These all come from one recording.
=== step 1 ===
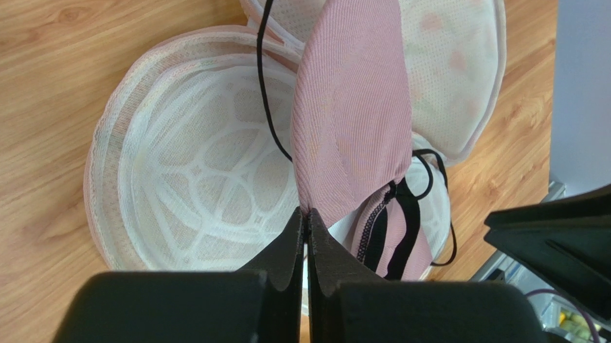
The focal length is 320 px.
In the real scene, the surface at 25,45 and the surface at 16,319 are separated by 13.8 centimeters, point to point.
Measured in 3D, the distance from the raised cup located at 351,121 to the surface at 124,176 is 12.5 centimeters.
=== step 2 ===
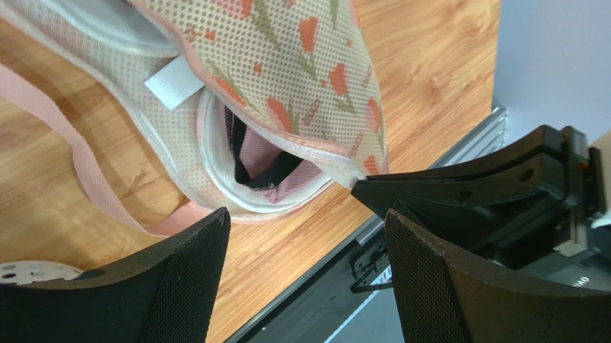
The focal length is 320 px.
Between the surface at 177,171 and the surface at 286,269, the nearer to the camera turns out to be the surface at 177,171.
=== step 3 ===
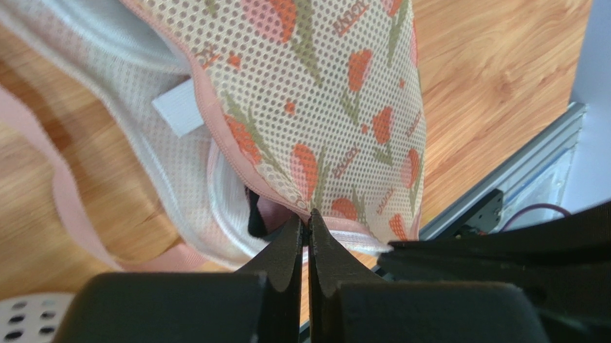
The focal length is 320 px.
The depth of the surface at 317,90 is 16.1 centimeters.
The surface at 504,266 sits 13.5 centimeters from the camera.
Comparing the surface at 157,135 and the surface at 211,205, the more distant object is the surface at 211,205.
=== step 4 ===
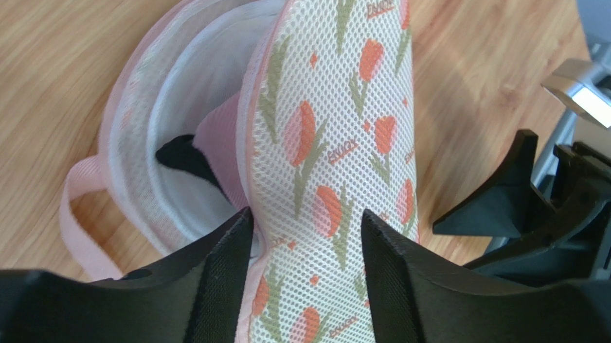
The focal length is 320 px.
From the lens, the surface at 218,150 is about 14.6 centimeters away.
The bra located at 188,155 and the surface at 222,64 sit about 5.6 centimeters from each other.
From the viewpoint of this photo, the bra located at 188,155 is 15.3 centimeters away.
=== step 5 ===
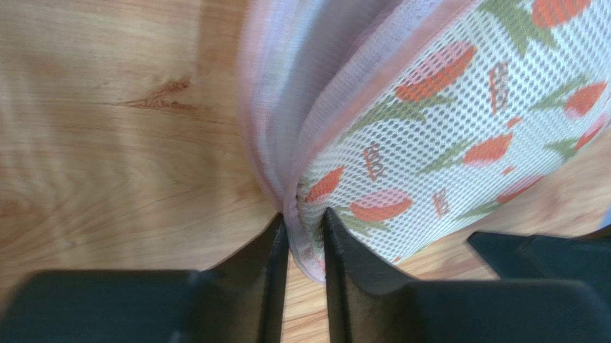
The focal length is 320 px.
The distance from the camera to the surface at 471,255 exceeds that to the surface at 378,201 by 12.1 centimeters.
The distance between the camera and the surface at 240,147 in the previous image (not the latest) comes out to 13.6 centimeters.
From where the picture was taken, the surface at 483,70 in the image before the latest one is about 30.8 centimeters away.
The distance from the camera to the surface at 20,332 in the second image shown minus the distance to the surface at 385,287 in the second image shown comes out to -44.7 centimeters.
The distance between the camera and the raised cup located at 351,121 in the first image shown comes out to 14.8 centimeters.
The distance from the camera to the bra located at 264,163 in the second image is 25.7 centimeters.
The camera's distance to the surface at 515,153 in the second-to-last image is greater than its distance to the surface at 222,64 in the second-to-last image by 9.1 centimeters.
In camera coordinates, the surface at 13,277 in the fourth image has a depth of 3.3 centimeters.
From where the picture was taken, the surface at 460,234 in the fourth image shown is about 29.9 centimeters away.
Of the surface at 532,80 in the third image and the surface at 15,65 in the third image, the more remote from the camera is the surface at 532,80 in the third image.
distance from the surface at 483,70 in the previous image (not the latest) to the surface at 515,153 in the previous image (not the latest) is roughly 9.5 centimeters
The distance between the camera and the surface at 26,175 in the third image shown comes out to 15.3 centimeters.
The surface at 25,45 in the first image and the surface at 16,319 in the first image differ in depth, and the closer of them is the surface at 25,45 in the first image.
